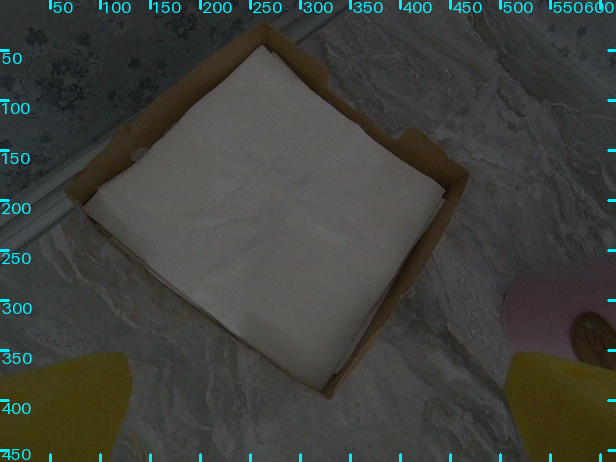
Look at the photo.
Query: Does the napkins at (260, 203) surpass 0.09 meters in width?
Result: Yes
